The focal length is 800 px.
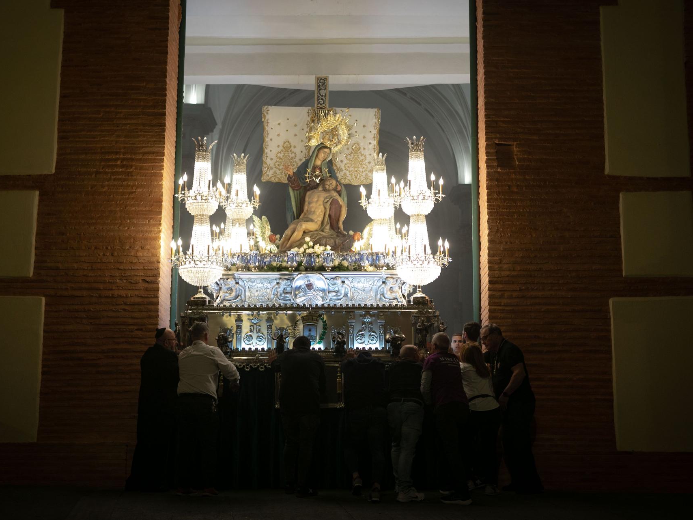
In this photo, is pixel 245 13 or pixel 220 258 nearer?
pixel 220 258

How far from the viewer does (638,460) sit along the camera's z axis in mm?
8327

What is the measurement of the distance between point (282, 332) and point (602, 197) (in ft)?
13.3

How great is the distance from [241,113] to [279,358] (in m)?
14.5

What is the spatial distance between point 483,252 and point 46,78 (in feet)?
17.5

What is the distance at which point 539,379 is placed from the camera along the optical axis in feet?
27.9

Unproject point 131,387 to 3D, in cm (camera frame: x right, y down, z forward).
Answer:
(-229, 135, 842)

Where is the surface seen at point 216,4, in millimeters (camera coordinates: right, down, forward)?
(-1943, -3830, 11868)

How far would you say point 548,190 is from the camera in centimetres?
890

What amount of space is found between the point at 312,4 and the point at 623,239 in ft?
19.5

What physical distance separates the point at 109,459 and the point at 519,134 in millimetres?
5681

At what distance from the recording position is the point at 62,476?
26.9ft

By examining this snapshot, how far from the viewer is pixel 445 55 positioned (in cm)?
1318

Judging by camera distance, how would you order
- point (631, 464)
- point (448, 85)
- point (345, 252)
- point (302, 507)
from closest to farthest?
point (302, 507) < point (631, 464) < point (345, 252) < point (448, 85)

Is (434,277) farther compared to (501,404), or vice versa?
(434,277)

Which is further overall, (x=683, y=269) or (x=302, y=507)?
(x=683, y=269)

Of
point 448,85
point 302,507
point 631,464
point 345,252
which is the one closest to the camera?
point 302,507

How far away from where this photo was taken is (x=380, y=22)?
41.2 feet

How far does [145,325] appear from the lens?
8.57 meters

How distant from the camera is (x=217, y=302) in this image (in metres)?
10.4

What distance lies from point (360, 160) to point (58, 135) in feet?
17.5

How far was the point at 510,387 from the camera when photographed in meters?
7.36

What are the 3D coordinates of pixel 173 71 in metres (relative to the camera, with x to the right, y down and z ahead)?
(-2.06, -2.24, 9.41)
